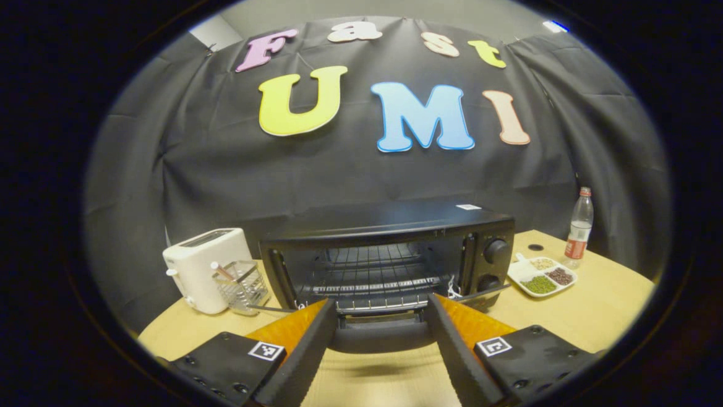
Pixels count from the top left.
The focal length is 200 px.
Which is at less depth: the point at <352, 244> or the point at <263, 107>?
Closer: the point at <352, 244>

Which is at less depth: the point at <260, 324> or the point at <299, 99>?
Closer: the point at <260, 324>

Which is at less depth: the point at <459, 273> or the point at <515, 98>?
Closer: the point at <459, 273>

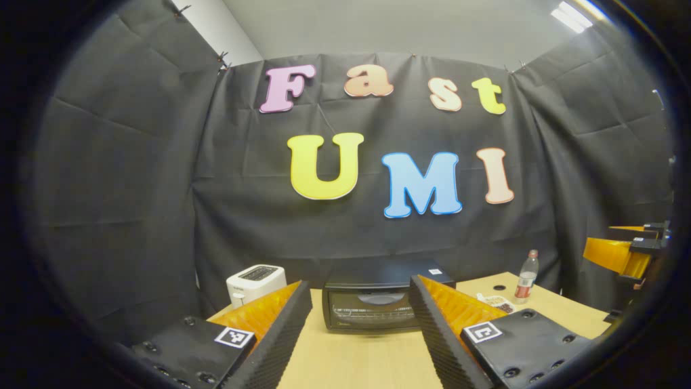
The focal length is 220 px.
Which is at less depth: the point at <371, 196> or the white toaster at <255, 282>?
Closer: the white toaster at <255, 282>

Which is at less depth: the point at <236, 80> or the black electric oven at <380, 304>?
Closer: the black electric oven at <380, 304>

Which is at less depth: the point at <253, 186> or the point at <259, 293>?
Closer: the point at <259, 293>

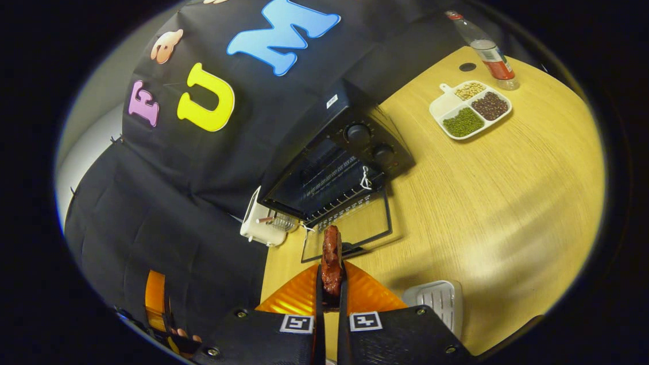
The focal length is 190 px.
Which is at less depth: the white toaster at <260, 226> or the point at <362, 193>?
Closer: the point at <362, 193>

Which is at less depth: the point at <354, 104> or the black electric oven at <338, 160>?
Closer: the point at <354, 104>

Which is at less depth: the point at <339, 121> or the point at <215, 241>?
Closer: the point at <339, 121>

